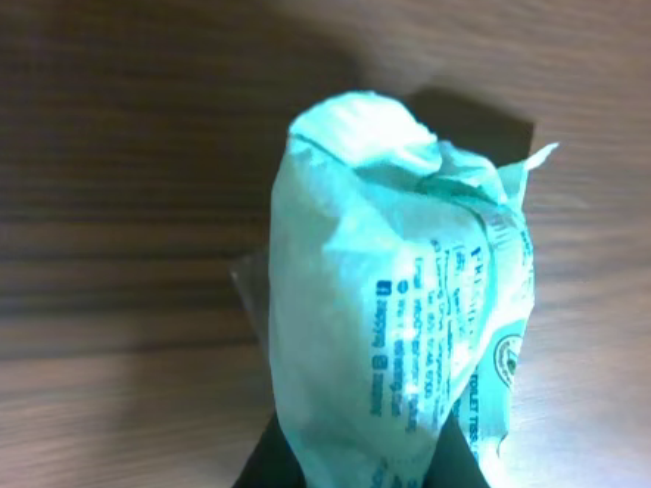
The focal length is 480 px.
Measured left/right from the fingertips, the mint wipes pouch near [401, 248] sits 7 mm to the right.
